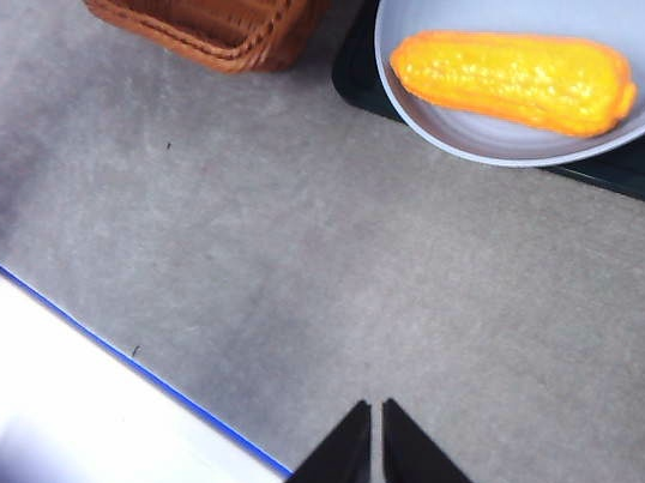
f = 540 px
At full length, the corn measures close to 0.135 meters.
